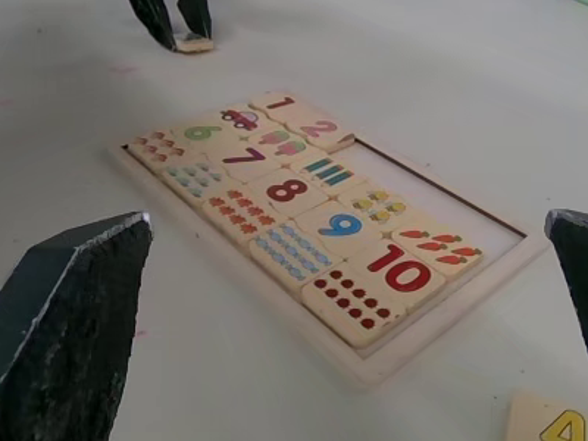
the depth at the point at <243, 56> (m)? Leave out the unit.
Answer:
0.431
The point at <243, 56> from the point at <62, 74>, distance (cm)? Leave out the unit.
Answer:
12.9
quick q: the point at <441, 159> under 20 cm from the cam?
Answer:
no
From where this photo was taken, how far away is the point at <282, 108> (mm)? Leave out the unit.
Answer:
358
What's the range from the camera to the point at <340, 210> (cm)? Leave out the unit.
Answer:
27.6
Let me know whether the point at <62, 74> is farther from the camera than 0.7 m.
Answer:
no
